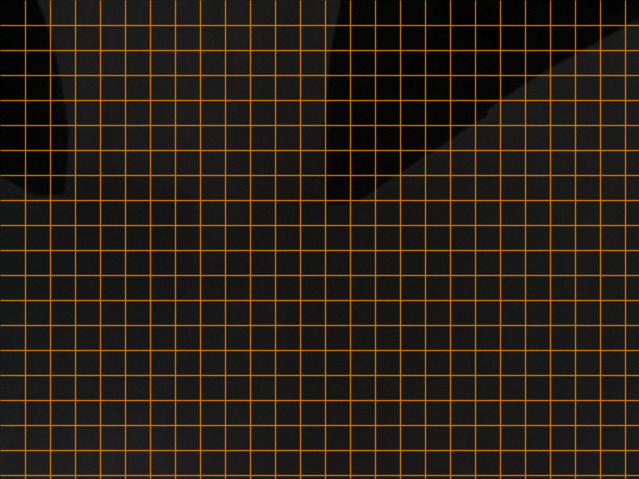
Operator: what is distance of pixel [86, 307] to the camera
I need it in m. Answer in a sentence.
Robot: As far as I can tell, pixel [86, 307] is 0.100 metres from the camera.
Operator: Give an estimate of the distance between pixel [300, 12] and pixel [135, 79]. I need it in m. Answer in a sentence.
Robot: Measured in 3D, the distance from pixel [300, 12] to pixel [135, 79] is 0.026 metres.
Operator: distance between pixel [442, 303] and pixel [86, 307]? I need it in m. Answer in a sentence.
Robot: Going straight from pixel [442, 303] to pixel [86, 307] covers 0.047 metres.
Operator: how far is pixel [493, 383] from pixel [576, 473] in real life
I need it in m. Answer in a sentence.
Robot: The straight-line distance between pixel [576, 473] and pixel [493, 383] is 0.014 metres.
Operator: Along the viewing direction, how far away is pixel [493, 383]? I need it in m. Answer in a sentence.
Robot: Along the camera's viewing axis, pixel [493, 383] is 0.094 metres out.
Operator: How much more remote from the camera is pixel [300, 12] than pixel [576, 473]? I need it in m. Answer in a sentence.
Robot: With pixel [576, 473] set to zero depth, pixel [300, 12] sits at 0.023 metres.
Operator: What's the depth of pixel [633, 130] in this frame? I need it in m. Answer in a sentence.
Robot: The camera depth at pixel [633, 130] is 0.105 metres.
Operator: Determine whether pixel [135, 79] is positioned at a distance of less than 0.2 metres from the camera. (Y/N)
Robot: Y.
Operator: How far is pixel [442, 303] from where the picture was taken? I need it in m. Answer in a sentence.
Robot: The estimated depth of pixel [442, 303] from the camera is 0.098 metres.
